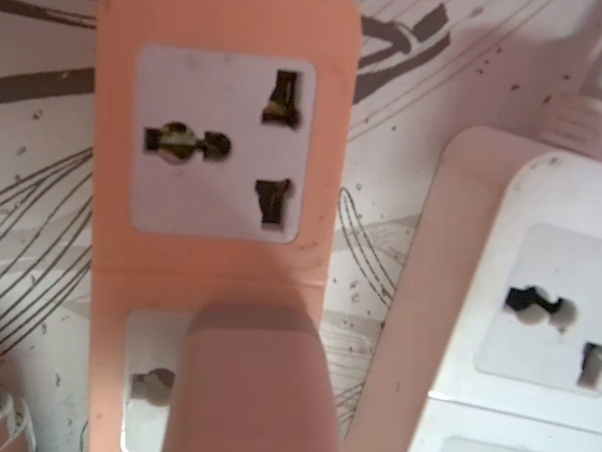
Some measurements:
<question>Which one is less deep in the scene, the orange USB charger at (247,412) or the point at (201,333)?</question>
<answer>the orange USB charger at (247,412)</answer>
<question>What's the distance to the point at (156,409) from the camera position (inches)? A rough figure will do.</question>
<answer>4 in</answer>
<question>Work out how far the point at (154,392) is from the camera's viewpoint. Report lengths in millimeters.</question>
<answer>111 mm</answer>
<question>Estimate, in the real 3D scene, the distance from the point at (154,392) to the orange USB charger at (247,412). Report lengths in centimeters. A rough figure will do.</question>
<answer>4 cm</answer>
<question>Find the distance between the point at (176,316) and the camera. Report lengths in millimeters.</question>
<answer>108 mm</answer>
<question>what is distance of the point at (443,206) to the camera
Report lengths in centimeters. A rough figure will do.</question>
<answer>13 cm</answer>
